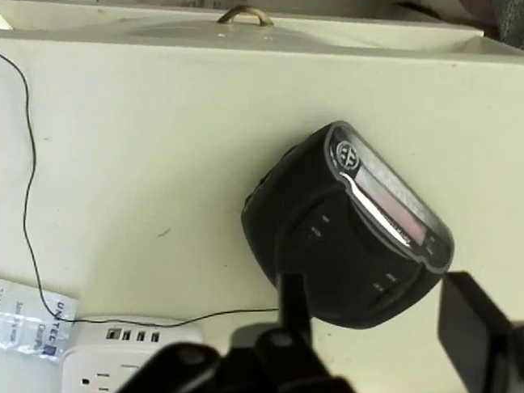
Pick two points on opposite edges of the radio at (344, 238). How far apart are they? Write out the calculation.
True size ≈ 13.2 cm
Edges: (275, 165), (409, 306)
Size in pixels = √((409 - 275)² + (306 - 165)²) = 195 px
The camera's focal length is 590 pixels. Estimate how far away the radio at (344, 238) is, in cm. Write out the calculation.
Depth = focal length · true size / size in pixels = 590 · 13.2 / 195 = 39.9 cm
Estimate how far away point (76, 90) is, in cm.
36.6
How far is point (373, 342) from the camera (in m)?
0.47
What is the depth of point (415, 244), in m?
0.38
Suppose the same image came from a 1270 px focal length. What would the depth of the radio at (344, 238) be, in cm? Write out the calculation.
Depth = focal length · true size / size in pixels = 1270 · 13.2 / 195 = 86.0 cm
